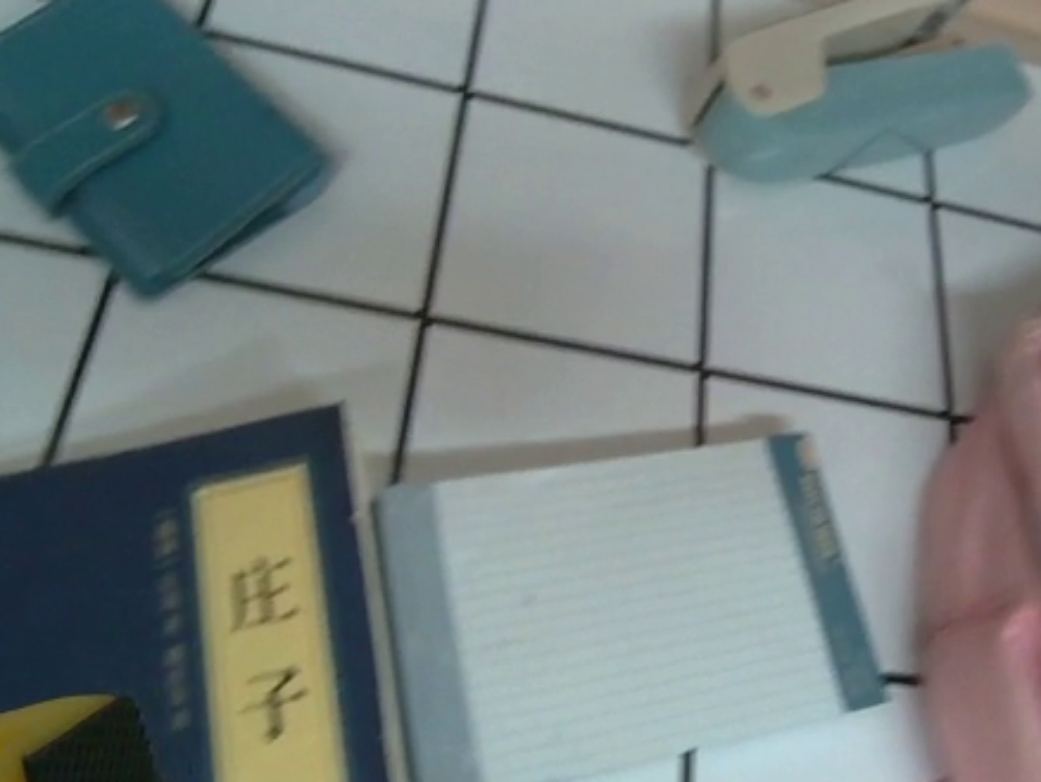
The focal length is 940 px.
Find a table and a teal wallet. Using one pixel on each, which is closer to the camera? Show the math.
Table: at (573, 219), depth ≈ 35.0 cm
Teal wallet: at (139, 160), depth ≈ 29.9 cm
Comparison: 29.9 < 35.0
Answer: teal wallet
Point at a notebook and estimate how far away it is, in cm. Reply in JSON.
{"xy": [619, 614], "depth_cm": 29.1}
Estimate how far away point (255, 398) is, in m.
0.295
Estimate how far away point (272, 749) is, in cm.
23.2
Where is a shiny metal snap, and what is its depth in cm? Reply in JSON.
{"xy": [122, 112], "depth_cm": 29.9}
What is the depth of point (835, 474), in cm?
33.5
